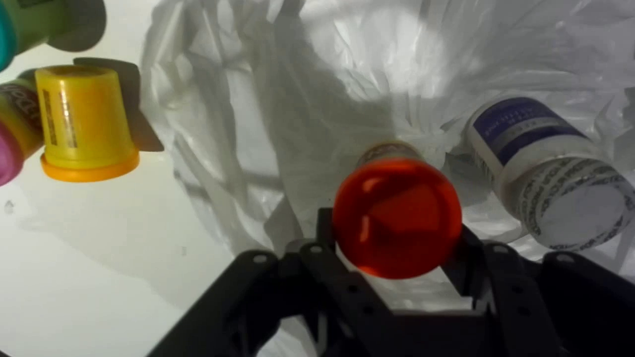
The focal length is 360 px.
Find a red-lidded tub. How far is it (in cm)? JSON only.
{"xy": [397, 218], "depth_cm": 14.3}
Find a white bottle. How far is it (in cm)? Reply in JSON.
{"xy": [540, 161], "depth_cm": 15.2}
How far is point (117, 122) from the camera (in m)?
0.21
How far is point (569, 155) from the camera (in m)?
0.15
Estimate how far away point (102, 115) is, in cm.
19.8
